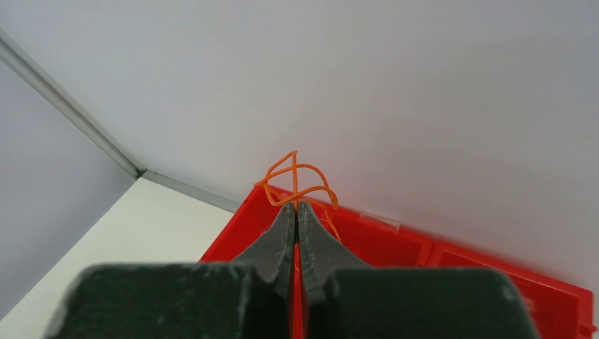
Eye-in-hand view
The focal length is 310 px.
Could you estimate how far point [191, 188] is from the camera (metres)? 0.597 metres
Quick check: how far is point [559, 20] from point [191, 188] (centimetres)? 57.4 centimetres
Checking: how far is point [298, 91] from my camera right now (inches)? 10.1 inches
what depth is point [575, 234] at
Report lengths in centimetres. 22.3 centimetres
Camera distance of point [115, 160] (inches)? 26.2 inches
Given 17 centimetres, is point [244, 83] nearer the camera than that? nope
